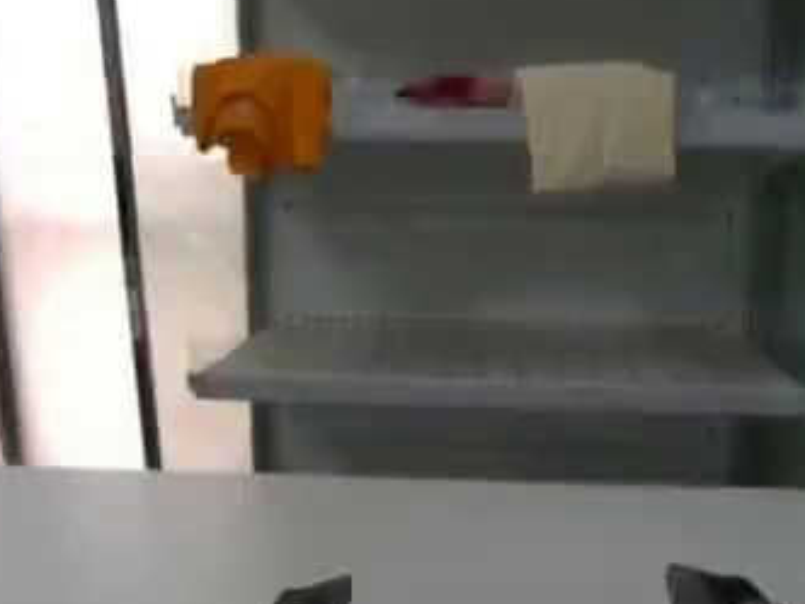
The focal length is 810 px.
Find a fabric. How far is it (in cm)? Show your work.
Position in the image: (597, 105)
Edges: (526, 128), (674, 124)
Span in pixels = √((674 − 526)² + (128 − 124)²) = 148 px
Physical span ≈ 19.3 cm
Depth = focal length × physical span / span in pixels = 810 × 19.3 / 148 = 105.6 cm
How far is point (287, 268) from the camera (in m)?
1.492
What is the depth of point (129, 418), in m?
1.851
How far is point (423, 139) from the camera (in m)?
1.085
